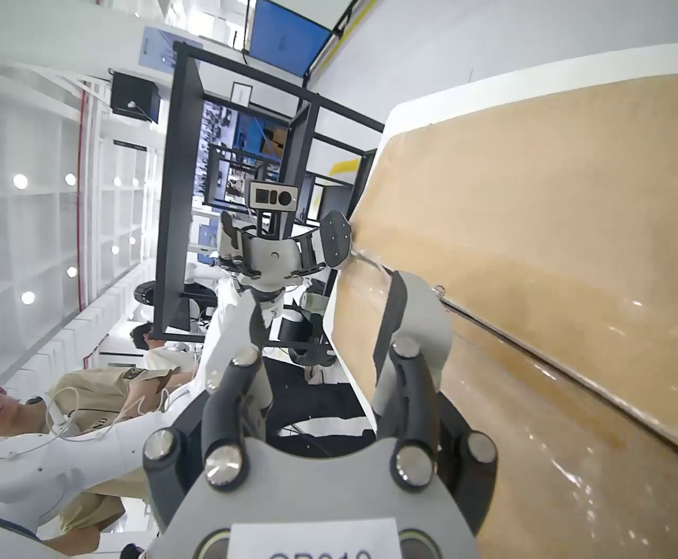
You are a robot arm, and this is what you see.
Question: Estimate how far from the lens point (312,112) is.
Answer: Roughly 65.5 centimeters.

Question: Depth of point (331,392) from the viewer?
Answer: Depth: 89.8 centimeters.

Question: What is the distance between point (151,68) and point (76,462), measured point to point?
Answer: Estimated: 330.0 centimeters.

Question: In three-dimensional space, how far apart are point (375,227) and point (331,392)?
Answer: It comes to 81.1 centimeters.

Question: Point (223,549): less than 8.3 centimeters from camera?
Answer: Yep

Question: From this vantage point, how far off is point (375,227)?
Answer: Point (375,227) sits about 23.1 centimeters away.

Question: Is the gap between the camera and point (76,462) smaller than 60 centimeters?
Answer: Yep

